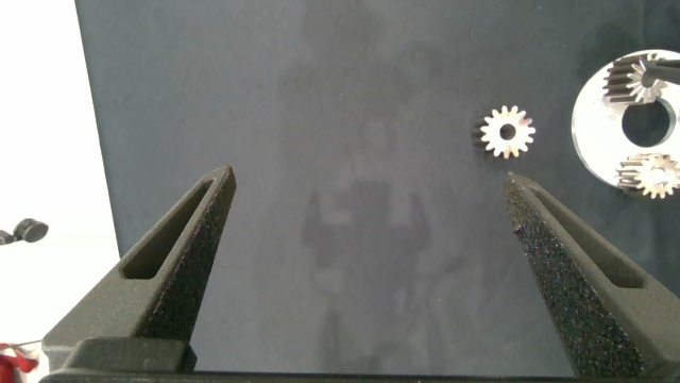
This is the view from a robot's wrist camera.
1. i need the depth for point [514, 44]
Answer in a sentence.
Point [514, 44] has a depth from the camera of 353 millimeters.
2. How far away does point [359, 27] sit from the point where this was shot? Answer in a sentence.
Seen from the camera, point [359, 27] lies at a depth of 364 millimeters.
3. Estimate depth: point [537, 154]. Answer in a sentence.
The z-distance from the camera to point [537, 154] is 359 millimeters.
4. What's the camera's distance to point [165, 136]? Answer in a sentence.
From the lens, point [165, 136] is about 386 millimeters away.
